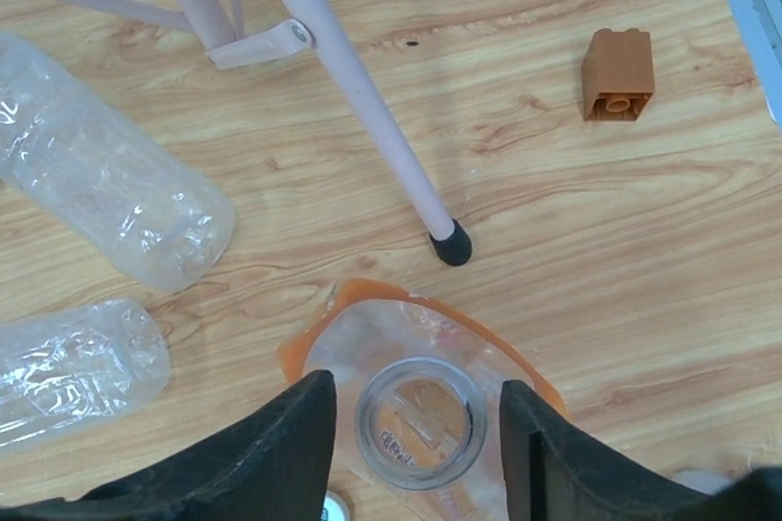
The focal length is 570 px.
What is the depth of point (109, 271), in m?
0.327
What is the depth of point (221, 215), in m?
0.306
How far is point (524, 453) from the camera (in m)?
0.104
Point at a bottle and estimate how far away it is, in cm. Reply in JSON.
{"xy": [64, 149], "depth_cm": 28.6}
